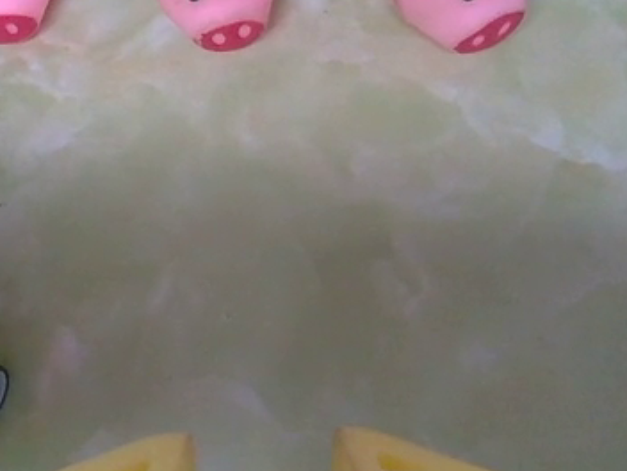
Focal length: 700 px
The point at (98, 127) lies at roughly 6.9 in from the camera.
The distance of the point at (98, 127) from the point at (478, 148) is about 3.8 in.
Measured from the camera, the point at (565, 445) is 5.9 in away.
